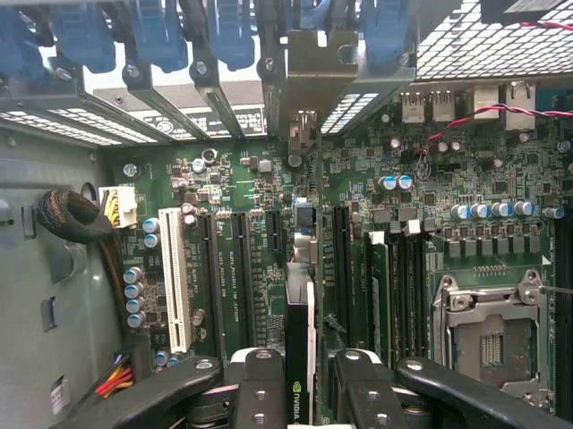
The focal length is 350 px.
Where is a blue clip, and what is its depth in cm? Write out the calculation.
Pixel: (229, 35)
Edges: (209, 36), (253, 33)
Size in the image = sqrt((253 - 209)**2 + (36 - 33)**2) = 44 px
Actual size ~ 1.2 cm
Distance from the camera = focal length * actual size / size in the image = 350 * 1.2 / 44 = 9.5 cm
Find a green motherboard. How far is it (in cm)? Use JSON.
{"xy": [242, 189], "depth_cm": 21.6}
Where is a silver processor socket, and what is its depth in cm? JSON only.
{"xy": [488, 331], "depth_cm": 22.4}
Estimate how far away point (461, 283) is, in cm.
22.4
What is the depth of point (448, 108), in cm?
20.2
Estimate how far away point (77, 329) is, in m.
0.179
